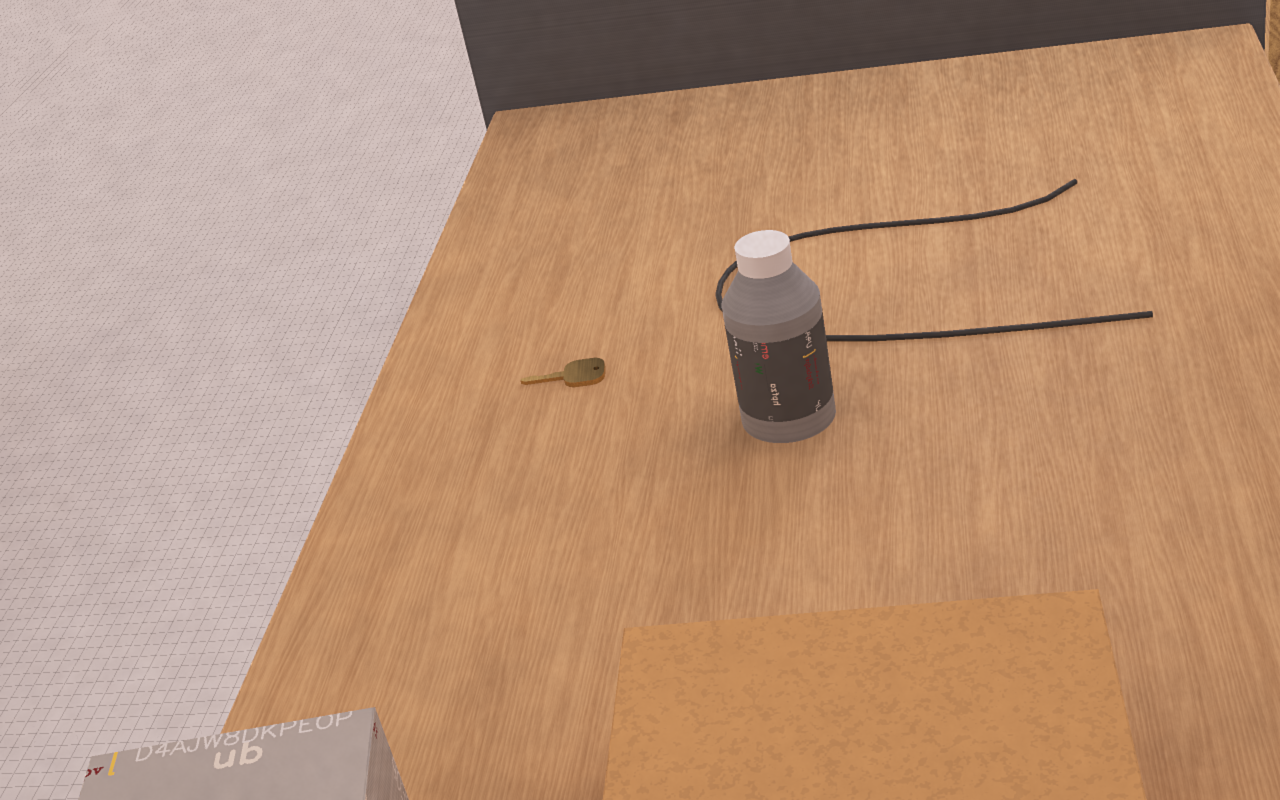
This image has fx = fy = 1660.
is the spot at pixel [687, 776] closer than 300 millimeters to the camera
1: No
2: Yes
1
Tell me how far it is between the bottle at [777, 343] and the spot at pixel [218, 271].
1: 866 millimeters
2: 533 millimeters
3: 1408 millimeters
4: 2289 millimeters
4
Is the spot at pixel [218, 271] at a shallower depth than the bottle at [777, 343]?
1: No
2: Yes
1
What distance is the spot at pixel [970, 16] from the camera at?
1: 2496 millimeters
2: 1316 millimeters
2
